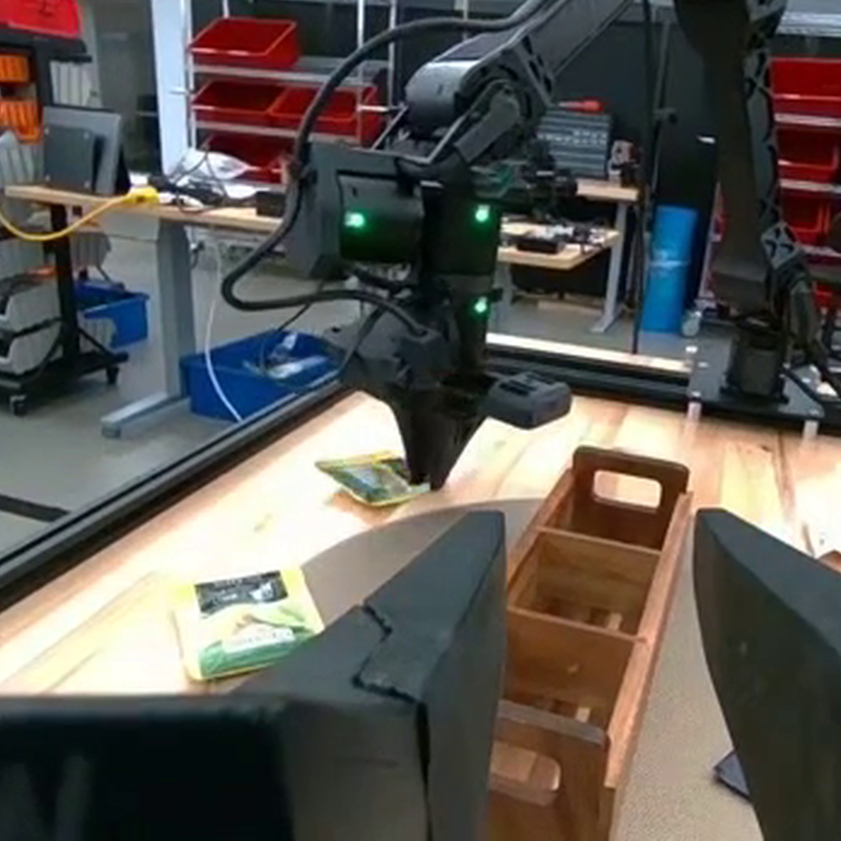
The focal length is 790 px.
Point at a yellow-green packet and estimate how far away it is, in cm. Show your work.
Location: (245, 615)
Edge pixels: (181, 635), (316, 610)
Size in pixels = √((316 − 181)² + (635 − 610)²) = 137 px
Physical size ≈ 6.4 cm
Distance from the camera = focal length × physical size ÷ size in pixels = 790 × 6.4 ÷ 137 = 36.9 cm
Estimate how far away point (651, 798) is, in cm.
30.7
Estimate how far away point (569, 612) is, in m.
0.413
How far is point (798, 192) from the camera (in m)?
3.568
